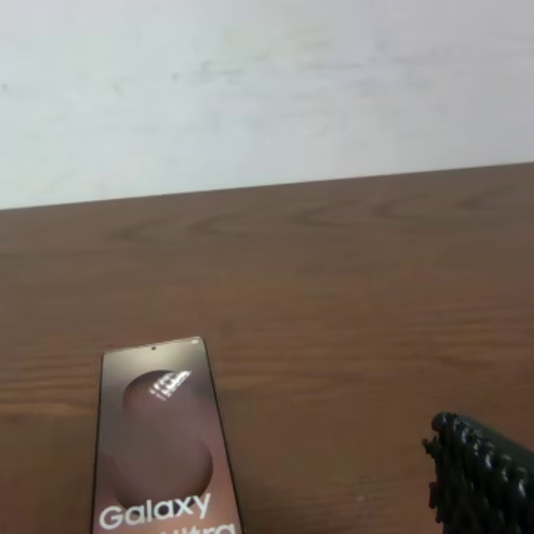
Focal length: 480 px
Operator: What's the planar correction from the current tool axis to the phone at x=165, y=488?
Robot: 1.0 inches left, then 5.9 inches down
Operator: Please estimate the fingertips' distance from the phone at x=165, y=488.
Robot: approx 7.3 inches
